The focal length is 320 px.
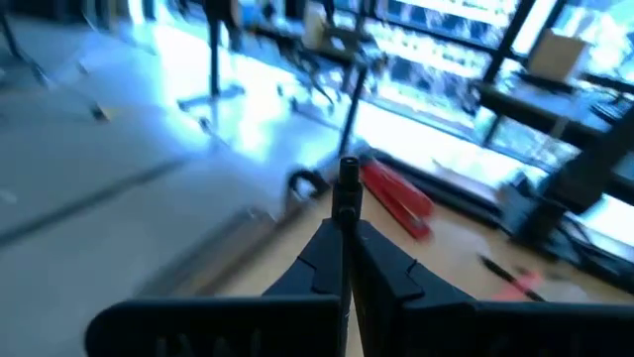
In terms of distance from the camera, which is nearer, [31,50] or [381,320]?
[381,320]

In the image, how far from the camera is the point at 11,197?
159.2cm

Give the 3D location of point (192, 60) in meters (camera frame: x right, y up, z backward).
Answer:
(-1.472, 1.399, -3.695)

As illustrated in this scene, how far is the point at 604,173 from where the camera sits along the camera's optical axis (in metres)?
0.48

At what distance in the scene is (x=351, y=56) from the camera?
1.83m

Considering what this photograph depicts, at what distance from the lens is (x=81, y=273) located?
131.9cm

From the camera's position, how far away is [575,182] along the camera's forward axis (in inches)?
19.89

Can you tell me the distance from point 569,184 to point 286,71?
3.65 meters

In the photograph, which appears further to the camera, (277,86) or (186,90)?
(277,86)

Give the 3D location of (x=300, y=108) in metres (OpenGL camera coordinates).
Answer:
(-0.192, 0.735, -3.222)

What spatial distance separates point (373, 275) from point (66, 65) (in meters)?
3.91

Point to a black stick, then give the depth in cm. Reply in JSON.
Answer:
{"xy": [346, 193], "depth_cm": 10.6}

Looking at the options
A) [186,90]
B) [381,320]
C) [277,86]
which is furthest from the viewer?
[277,86]

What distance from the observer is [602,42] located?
95.2cm

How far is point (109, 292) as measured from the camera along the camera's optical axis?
1.27 m

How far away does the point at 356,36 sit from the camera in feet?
5.96

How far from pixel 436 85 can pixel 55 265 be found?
2.96 m

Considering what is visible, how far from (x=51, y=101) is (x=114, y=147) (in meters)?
0.85
